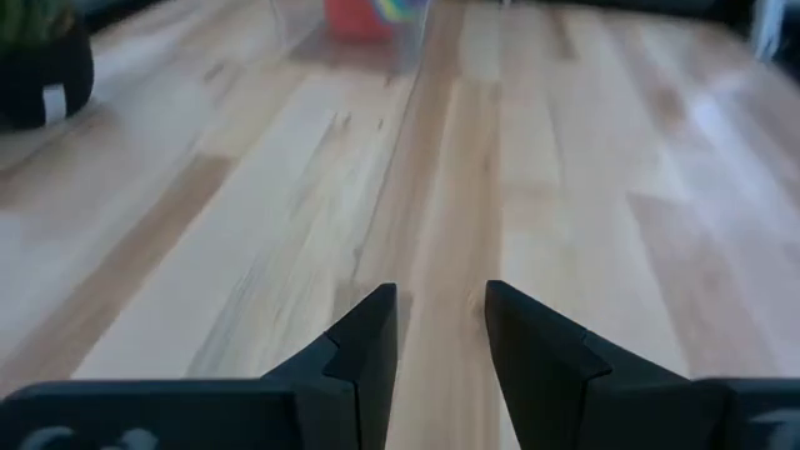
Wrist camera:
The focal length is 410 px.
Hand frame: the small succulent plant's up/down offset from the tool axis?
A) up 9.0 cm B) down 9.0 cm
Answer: A)
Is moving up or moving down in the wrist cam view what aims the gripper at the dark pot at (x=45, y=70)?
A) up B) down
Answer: A)
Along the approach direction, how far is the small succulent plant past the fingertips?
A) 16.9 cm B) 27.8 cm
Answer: A)
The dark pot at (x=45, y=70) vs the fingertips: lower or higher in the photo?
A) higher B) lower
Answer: A)
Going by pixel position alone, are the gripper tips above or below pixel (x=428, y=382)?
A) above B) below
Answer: A)
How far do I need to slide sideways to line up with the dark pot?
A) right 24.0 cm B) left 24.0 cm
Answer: B)
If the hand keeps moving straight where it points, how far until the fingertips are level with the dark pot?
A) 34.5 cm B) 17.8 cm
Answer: B)
